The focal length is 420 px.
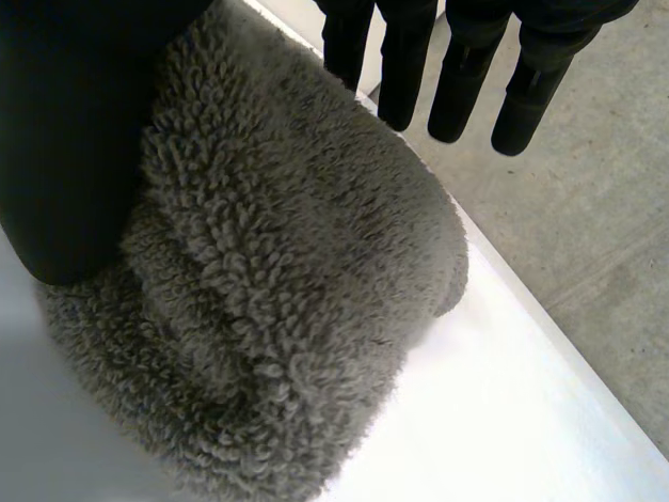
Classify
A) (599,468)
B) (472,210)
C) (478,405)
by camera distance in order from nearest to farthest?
1. (478,405)
2. (599,468)
3. (472,210)

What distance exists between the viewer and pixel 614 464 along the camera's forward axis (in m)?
0.326

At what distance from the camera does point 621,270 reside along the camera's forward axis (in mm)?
589

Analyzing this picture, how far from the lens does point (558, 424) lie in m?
0.292

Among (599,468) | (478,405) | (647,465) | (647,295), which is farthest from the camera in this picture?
(647,295)

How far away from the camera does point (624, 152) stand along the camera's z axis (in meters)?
0.610

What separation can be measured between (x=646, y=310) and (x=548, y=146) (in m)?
0.282

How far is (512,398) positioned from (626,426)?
1.072 feet

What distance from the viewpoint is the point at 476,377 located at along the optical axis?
0.244 m

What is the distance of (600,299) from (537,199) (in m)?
0.179

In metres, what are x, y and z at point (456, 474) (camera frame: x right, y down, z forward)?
(0.048, 0.089, 0.167)

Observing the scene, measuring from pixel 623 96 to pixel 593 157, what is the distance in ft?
0.319

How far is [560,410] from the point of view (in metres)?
0.317

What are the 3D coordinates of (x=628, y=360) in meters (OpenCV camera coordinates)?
(0.398, 0.148, 0.567)

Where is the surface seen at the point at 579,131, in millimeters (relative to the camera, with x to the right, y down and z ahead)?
(384, -186, 652)

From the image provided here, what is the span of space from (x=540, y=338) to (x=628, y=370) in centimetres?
23.3

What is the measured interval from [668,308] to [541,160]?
10.91 inches

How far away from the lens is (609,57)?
0.642m

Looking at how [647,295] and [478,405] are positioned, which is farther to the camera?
[647,295]

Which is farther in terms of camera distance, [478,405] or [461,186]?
[461,186]

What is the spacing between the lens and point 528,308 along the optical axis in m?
0.549

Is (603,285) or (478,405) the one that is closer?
(478,405)

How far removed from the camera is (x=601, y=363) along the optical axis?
0.585 metres
